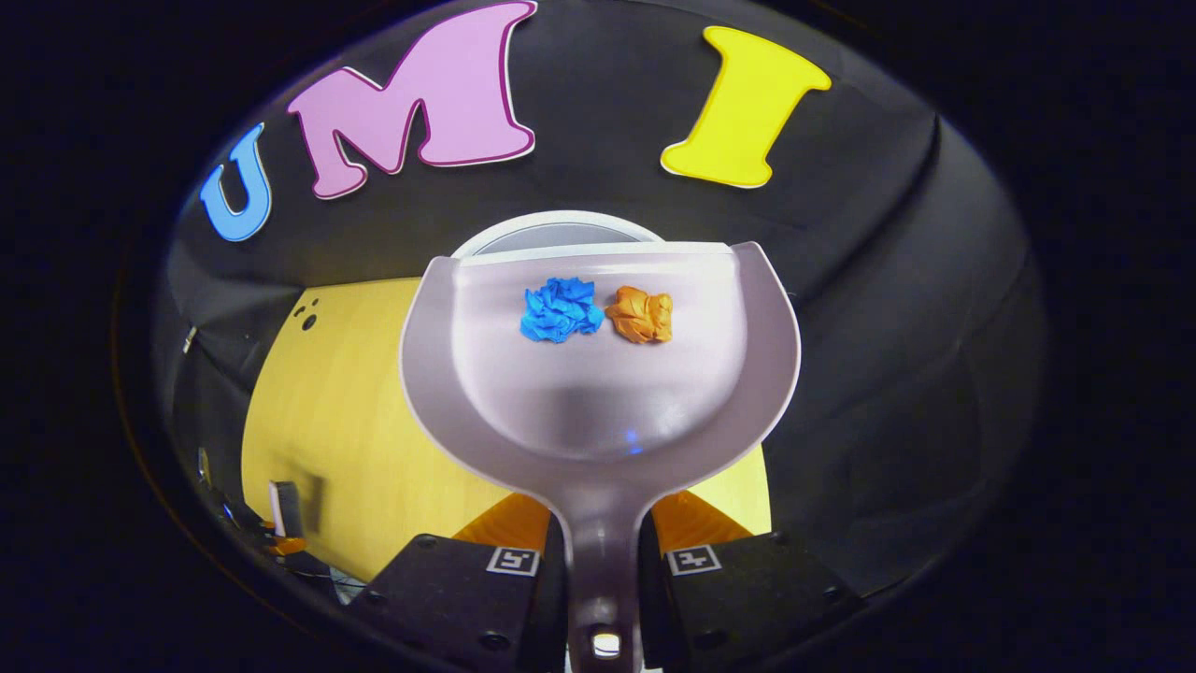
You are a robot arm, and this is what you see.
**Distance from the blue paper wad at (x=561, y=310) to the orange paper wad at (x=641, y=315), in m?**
approx 0.04 m

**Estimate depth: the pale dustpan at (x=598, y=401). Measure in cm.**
I'd estimate 16 cm.

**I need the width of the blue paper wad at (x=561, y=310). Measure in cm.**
That'd be about 4 cm.

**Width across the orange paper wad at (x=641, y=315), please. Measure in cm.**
3 cm

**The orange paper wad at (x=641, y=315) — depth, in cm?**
The camera is 16 cm from the orange paper wad at (x=641, y=315).

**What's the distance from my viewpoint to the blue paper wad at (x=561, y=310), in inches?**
It's roughly 6 in from the lens.

